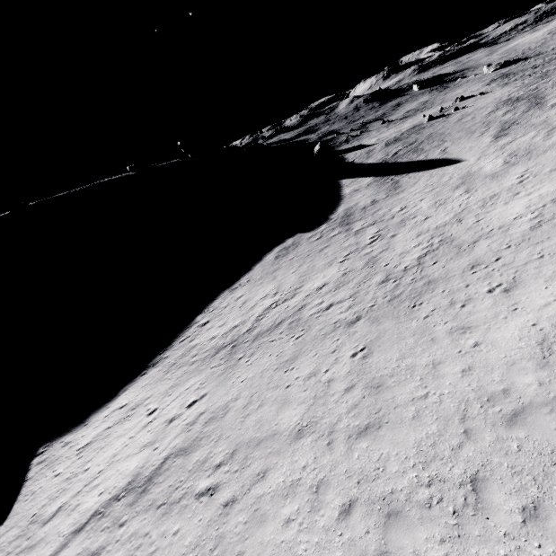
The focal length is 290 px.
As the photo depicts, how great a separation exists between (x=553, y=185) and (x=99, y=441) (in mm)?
32640

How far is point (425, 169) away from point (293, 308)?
89.3 feet

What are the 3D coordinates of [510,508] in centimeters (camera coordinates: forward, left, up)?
(641, -515, -511)

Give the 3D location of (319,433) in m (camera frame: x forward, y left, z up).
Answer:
(10.38, -1.48, -5.59)

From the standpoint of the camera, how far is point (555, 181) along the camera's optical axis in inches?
726

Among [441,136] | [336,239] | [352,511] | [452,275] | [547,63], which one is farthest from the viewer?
[547,63]

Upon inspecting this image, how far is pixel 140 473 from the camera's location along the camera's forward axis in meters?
13.4

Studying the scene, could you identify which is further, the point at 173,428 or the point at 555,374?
the point at 173,428

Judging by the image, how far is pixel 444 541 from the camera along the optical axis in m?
6.44

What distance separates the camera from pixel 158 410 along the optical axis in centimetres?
1755

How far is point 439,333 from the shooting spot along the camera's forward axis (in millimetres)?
11819

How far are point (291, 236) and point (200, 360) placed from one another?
20.0 meters

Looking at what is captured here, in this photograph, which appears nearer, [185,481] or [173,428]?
[185,481]

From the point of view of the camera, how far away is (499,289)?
490 inches

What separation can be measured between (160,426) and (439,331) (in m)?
15.0

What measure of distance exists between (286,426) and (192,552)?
4671 mm

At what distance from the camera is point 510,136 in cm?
2976

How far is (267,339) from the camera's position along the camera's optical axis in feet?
59.3

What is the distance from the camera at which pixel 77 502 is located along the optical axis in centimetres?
1389

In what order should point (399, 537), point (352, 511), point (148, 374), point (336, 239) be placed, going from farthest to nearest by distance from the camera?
point (336, 239), point (148, 374), point (352, 511), point (399, 537)

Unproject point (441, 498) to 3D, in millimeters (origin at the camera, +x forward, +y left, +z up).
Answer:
(7124, -4021, -5416)

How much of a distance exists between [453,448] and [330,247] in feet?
67.5
